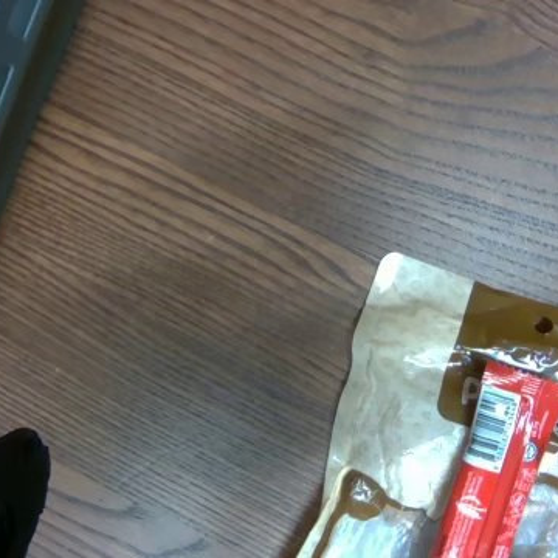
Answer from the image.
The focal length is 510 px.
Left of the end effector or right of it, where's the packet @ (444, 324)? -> Right for the packet @ (444, 324).
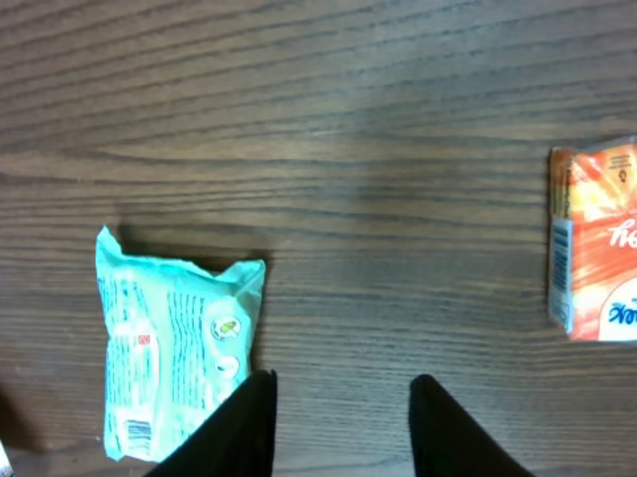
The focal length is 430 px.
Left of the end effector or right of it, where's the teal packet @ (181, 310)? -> Left for the teal packet @ (181, 310).
